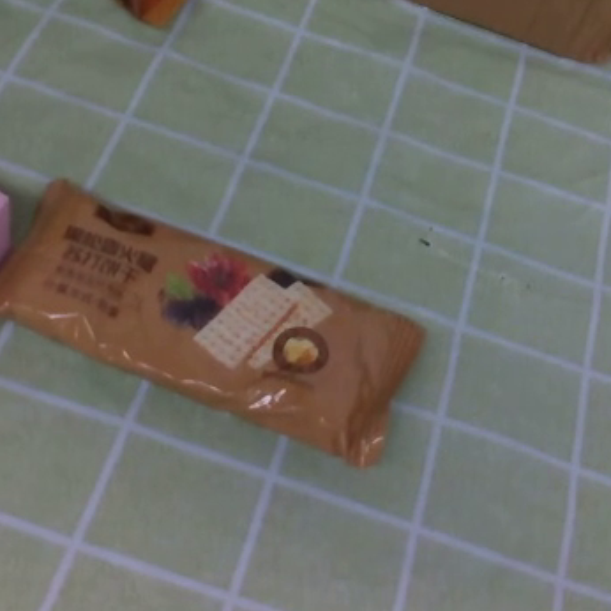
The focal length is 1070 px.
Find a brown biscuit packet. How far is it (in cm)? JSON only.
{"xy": [170, 306], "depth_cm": 34.6}
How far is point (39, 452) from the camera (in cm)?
32.6
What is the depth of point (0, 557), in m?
0.30
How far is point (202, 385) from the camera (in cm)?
33.5
